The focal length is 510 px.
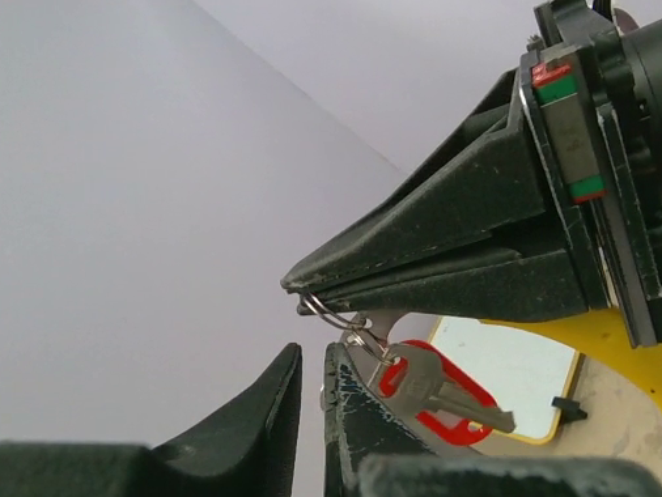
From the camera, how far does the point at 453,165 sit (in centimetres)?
11.9

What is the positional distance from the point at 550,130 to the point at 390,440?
0.240 ft

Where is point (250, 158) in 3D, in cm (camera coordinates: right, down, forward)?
(-12.1, -13.5, 78.1)

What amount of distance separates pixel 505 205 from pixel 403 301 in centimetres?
3.8

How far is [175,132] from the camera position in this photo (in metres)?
0.744

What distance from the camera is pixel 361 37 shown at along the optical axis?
0.735m

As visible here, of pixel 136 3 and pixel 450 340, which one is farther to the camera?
pixel 136 3

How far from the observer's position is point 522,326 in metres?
0.140

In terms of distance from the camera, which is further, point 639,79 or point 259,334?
point 259,334

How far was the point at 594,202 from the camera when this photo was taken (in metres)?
0.114

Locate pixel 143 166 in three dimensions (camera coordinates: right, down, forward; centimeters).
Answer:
(-25.7, -11.1, 70.5)

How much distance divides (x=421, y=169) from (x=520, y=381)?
574 mm

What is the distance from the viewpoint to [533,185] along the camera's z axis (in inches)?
4.47

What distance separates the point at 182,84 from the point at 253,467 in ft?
2.614

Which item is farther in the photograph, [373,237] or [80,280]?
[80,280]

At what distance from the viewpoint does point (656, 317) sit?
124 mm

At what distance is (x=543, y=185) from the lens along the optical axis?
116mm

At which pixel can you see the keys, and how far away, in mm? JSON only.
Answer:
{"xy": [438, 387], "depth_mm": 152}
